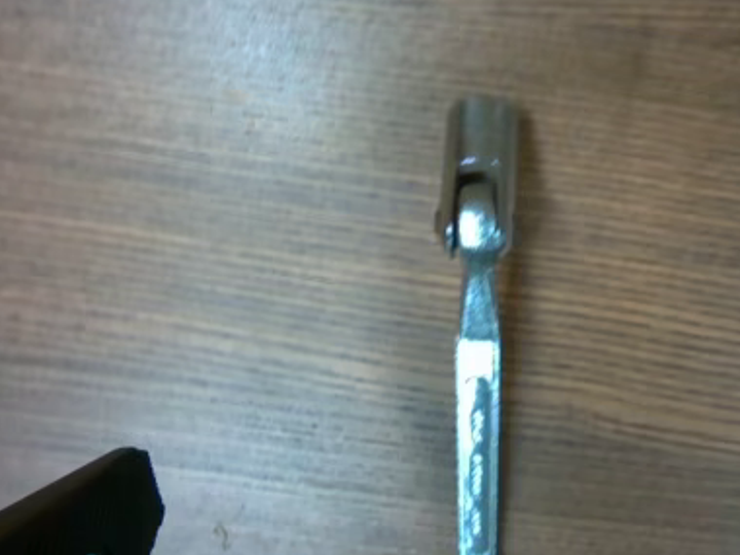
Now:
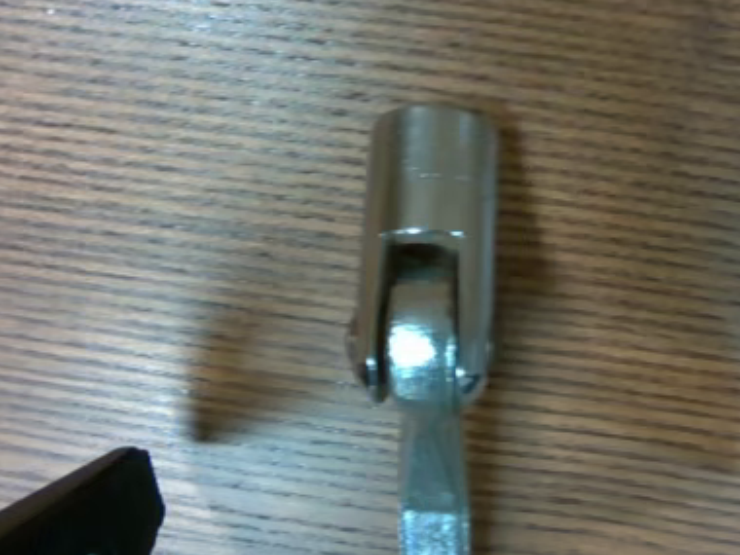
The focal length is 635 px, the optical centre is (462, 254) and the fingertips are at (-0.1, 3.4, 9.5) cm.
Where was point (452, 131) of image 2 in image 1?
[492, 109]
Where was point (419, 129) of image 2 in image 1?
[474, 107]
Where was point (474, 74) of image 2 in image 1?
[502, 85]
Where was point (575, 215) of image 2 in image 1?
[564, 170]
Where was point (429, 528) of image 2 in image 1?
[476, 354]
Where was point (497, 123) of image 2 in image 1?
[517, 114]
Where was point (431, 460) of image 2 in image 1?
[477, 297]
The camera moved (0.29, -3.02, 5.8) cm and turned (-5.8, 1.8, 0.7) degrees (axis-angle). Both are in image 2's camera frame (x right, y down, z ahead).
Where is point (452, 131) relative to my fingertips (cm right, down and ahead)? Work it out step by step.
In image 1: (492, 109)
Lens distortion: small
Corrected for the turn = (492, 109) rotated by (5.8, -1.8, -0.7) degrees = (470, 39)
Shift in y = 39 − 131 = -92 px
Pixels from centre = 39 − 254 = -215 px
Depth = (focal length × move down − pixels from centre × move ahead) / shift = (635 × (-3.02) − (-215) × 5.8) / (-92) = (-1917.7 − (-1247)) / (-92) = -670.7 / (-92) = 7.3 cm
Right of the camera = (x − centre x) × depth / focal length = (452 − 462) × 7.3 / 635 = -0.1 cm
Down from the camera = (y − centre y) × depth / focal length = (131 − 254) × 7.3 / 635 = -1.4 cm
From the fingertips = (right, down, depth) − fingertips = (-0.1, -1.4, 7.3) − (-0.1, 3.4, 9.5) = (0.0, -4.8, -2.2) cm
Between the fingers? no
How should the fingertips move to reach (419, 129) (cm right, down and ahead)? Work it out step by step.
In image 1: (474, 107)
Lens distortion: small
Corrected for the turn = (474, 107) rotated by (5.8, -1.8, -0.7) degrees = (452, 37)
Shift in y = 37 − 129 = -92 px
Pixels from centre = 37 − 254 = -217 px
Depth = (focal length × move down − pixels from centre × move ahead) / shift = (635 × (-3.02) − (-217) × 5.8) / (-92) = (-1917.7 − (-1258.6)) / (-92) = -659.1 / (-92) = 7.2 cm
Right of the camera = (x − centre x) × depth / focal length = (419 − 462) × 7.2 / 635 = -0.5 cm
Down from the camera = (y − centre y) × depth / focal length = (129 − 254) × 7.2 / 635 = -1.4 cm
From the fingertips = (right, down, depth) − fingertips = (-0.5, -1.4, 7.2) − (-0.1, 3.4, 9.5) = (-0.4, -4.8, -2.3) cm
Between the fingers? no
